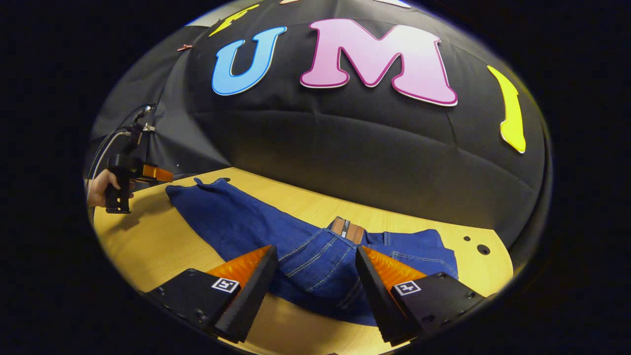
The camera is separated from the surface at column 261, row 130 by 0.437 metres.
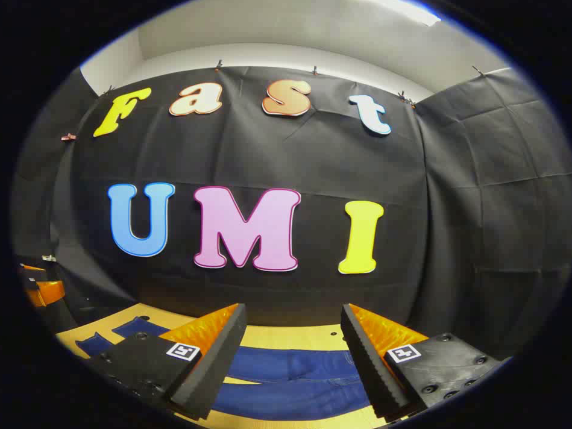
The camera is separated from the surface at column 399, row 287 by 0.741 metres.
